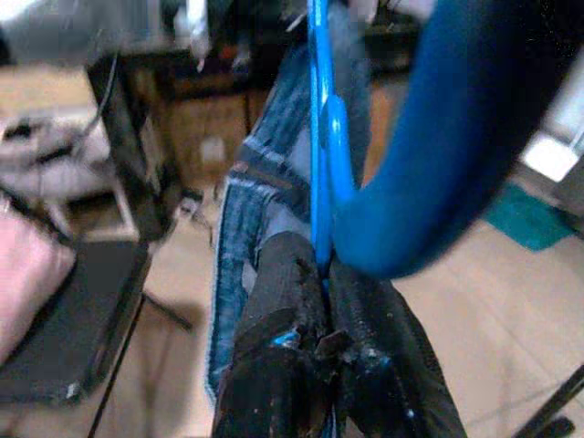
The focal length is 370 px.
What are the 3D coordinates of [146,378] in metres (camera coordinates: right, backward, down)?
(-0.370, -0.926, 0.418)

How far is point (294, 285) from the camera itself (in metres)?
0.073

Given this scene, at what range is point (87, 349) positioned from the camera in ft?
2.208

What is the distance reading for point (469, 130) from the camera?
0.251 ft

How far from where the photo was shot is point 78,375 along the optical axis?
2.078 ft

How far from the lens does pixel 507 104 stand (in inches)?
2.92

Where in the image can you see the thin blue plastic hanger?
[318,138]

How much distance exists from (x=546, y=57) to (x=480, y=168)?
3.1cm

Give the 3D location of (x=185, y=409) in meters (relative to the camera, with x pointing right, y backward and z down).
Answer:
(-0.249, -0.855, 0.459)

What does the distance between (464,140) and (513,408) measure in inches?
40.84

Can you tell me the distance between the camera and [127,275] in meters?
0.817

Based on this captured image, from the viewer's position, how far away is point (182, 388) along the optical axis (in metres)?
0.891

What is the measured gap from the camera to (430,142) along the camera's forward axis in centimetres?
8.1

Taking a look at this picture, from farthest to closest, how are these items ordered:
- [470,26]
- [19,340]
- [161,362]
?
[161,362]
[19,340]
[470,26]

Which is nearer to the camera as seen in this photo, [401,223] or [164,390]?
[401,223]

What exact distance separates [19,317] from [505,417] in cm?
104.9

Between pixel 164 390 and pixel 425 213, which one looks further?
pixel 164 390
